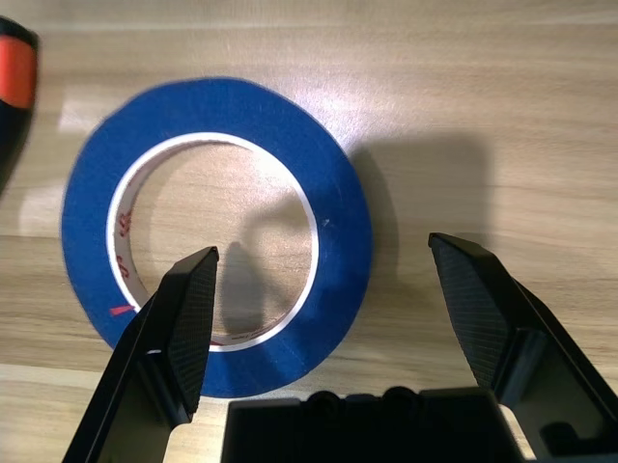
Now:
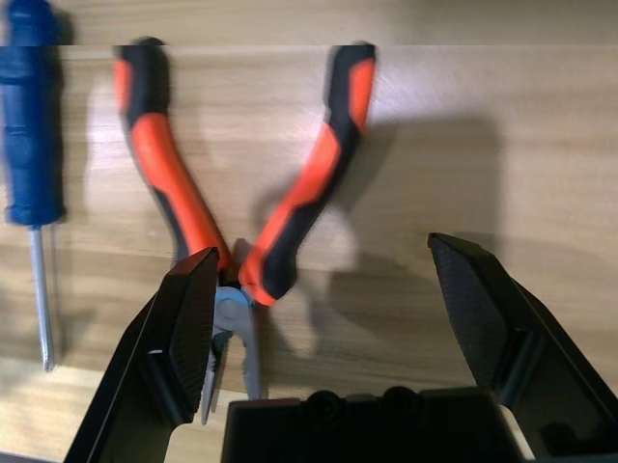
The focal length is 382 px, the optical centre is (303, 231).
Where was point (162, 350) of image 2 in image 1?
on the gripper
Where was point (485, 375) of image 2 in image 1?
on the gripper
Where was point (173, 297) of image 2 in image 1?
on the gripper
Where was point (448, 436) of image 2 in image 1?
on the gripper
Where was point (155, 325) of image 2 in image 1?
on the gripper
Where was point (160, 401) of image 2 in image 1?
on the gripper
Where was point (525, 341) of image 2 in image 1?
on the gripper
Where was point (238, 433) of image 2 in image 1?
on the gripper
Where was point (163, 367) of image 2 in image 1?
on the gripper
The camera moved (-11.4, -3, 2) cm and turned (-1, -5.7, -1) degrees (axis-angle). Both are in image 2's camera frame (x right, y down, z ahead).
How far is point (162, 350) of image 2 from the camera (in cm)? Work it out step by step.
Same point in image 1: it moves with the camera, so can't triangulate
Estimated depth ~ 7.8 cm
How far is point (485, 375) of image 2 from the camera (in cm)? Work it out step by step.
Same point in image 1: it moves with the camera, so can't triangulate
Estimated depth ~ 8.8 cm
